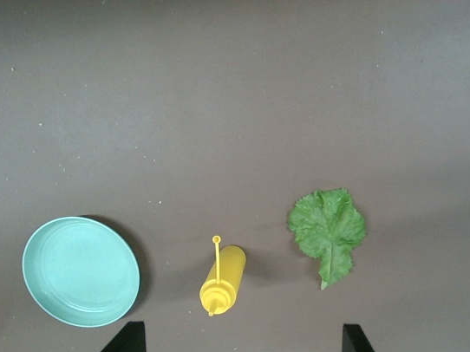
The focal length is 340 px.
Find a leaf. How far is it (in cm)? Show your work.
Location: (325, 223)
Opposite edges: (309, 194), (351, 268)
Size in pixels = √((351 − 309)² + (268 − 194)²) = 85 px
True size ≈ 14.4 cm
Distance = focal length × true size ÷ size in pixels = 340 × 14.4 ÷ 85 = 57.6 cm
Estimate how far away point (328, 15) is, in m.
0.484
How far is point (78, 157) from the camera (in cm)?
54.0
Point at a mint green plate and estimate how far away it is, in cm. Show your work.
Location: (81, 273)
Opposite edges: (38, 229), (123, 314)
Size in pixels = √((123 − 38)² + (314 − 229)²) = 120 px
True size ≈ 19.8 cm
Distance = focal length × true size ÷ size in pixels = 340 × 19.8 ÷ 120 = 56.1 cm
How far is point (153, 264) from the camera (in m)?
0.576
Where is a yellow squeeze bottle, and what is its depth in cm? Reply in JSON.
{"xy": [219, 290], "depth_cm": 28.7}
